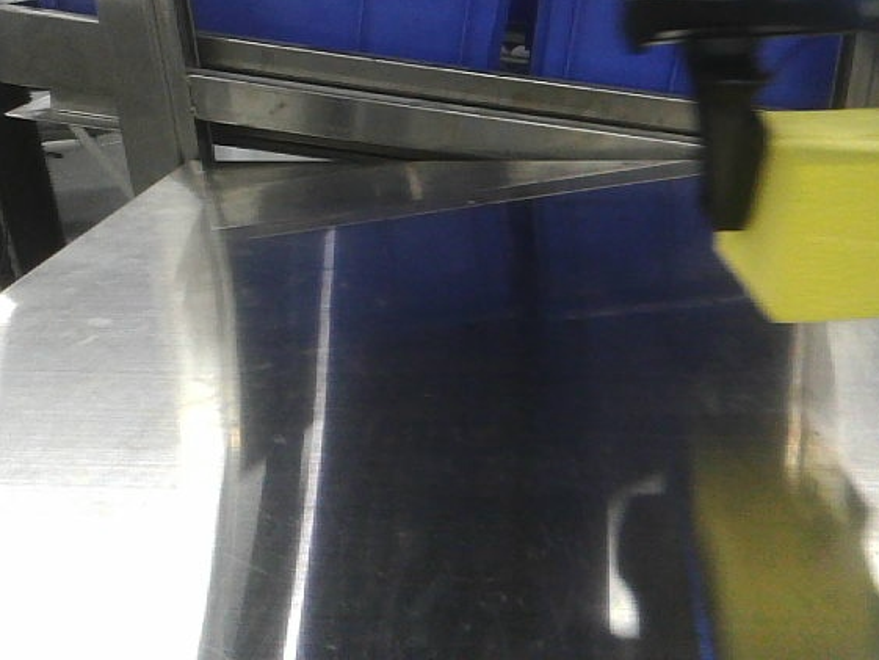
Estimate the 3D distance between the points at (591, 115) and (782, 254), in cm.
46.6
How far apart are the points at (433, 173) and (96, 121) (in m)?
0.350
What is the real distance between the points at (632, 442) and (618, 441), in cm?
0.6
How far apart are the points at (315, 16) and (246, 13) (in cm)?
6.8
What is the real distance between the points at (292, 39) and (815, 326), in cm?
61.7
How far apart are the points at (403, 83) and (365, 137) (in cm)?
6.8
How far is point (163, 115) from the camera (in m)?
0.680
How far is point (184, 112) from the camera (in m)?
0.686
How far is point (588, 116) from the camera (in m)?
0.714
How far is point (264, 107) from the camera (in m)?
0.685
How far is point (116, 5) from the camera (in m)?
0.646
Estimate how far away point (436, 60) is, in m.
0.764
